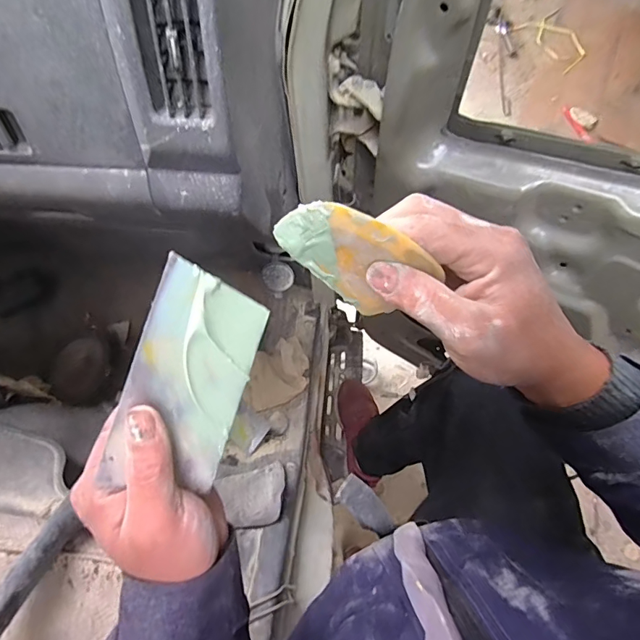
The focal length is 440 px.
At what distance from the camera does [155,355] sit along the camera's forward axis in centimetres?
25.7

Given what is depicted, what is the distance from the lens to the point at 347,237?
0.25 meters

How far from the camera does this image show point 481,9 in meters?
0.37

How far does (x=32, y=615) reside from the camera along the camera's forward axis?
0.38m

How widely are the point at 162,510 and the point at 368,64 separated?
0.51 metres

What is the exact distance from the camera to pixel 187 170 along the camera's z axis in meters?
0.40

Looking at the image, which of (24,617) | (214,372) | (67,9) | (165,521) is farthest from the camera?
(24,617)

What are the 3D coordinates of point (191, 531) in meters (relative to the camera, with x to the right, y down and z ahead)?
(-0.076, 0.125, 0.251)

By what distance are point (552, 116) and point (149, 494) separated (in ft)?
7.84

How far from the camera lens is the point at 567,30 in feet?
7.50

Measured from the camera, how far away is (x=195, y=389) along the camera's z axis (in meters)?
0.27

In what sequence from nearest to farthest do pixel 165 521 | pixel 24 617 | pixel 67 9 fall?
pixel 165 521 < pixel 67 9 < pixel 24 617

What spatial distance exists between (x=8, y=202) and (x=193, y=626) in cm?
44.2

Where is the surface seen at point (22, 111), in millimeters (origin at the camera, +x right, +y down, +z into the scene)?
(-259, -180, 383)

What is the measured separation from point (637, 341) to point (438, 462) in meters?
0.32

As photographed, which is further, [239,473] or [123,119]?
[239,473]

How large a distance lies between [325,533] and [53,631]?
46.0cm

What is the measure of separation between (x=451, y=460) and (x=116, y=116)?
61.3cm

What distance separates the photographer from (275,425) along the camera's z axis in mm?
864

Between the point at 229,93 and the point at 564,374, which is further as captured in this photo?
the point at 229,93

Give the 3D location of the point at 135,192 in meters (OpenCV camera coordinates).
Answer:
(-0.179, -0.121, 0.425)

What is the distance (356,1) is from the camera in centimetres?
47.6
